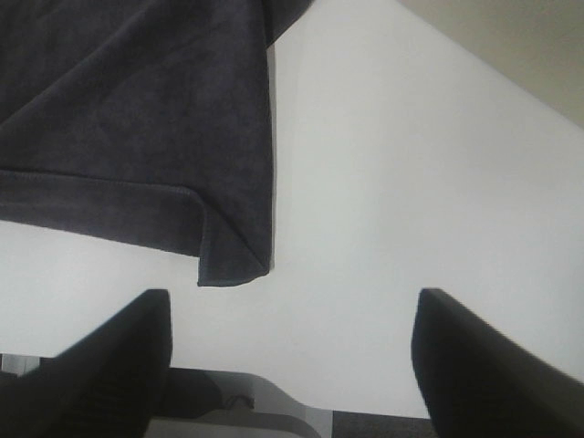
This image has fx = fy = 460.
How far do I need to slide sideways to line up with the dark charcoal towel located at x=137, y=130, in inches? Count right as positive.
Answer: -5.0
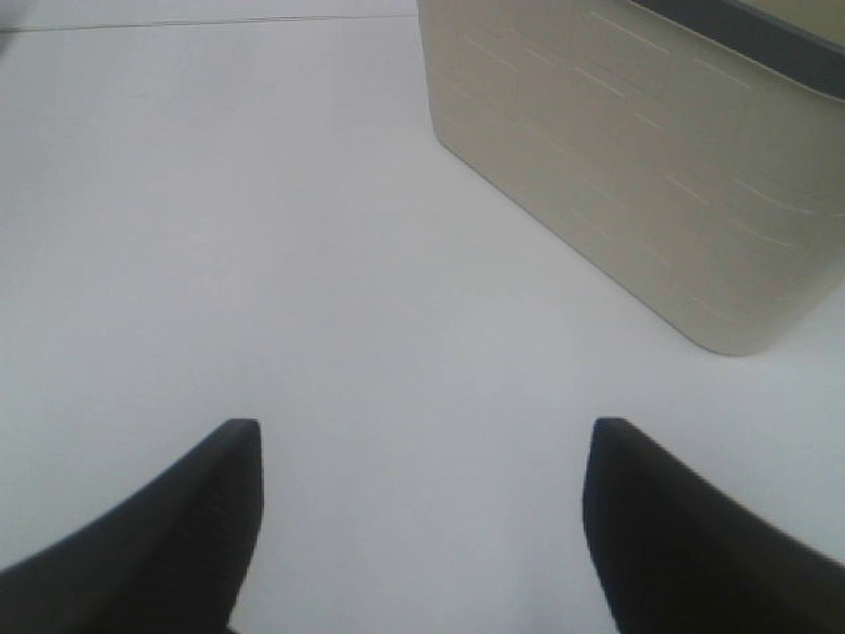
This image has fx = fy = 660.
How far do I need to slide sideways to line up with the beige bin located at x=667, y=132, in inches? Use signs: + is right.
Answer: 5.0
